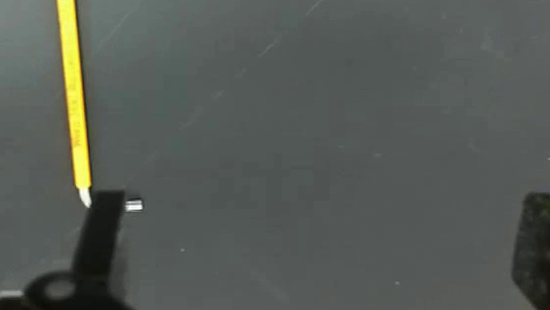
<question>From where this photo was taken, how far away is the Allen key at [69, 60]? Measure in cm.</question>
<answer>35.4</answer>
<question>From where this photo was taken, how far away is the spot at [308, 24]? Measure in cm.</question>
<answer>36.6</answer>
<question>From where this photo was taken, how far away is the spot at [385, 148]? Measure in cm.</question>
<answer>40.6</answer>
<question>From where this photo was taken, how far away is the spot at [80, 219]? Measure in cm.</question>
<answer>40.0</answer>
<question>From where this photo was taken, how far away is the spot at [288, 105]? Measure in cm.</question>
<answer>38.6</answer>
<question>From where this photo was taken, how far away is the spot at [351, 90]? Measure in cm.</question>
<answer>38.7</answer>
